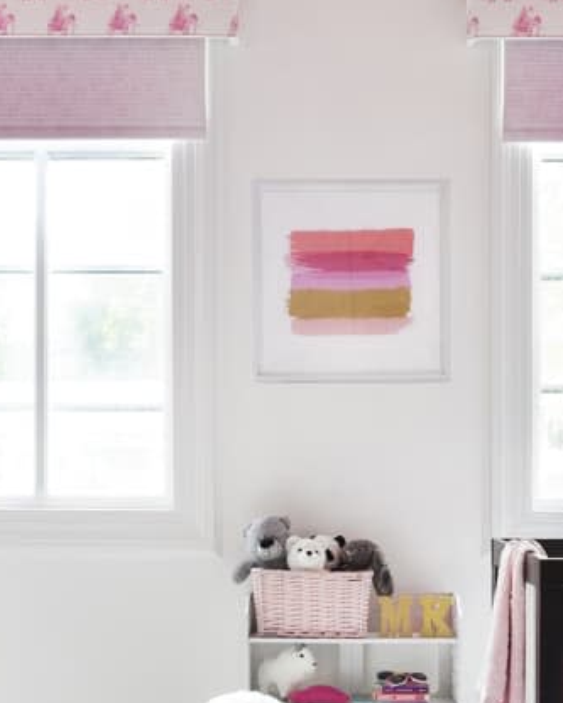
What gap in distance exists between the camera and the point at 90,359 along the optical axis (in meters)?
4.16

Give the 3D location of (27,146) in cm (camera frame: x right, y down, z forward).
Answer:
(-69, -55, 417)

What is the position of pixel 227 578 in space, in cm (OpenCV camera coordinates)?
(-15, 61, 403)

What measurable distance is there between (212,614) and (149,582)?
0.63 feet

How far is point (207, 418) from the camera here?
406 cm

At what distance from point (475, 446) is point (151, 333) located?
940 millimetres

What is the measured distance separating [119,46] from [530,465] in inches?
61.6

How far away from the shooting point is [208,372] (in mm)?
4073

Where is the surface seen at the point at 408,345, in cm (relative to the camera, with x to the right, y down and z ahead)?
(34, -1, 408)

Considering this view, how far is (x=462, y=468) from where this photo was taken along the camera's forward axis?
406cm

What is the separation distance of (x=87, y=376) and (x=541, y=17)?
1540 millimetres

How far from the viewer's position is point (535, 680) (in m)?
2.94

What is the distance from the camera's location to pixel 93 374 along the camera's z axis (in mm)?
4154

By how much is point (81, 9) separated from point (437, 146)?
1.00 meters

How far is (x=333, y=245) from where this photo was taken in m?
4.10

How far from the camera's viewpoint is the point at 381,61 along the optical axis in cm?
414

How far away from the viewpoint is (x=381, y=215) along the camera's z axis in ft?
13.5

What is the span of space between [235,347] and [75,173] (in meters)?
0.66
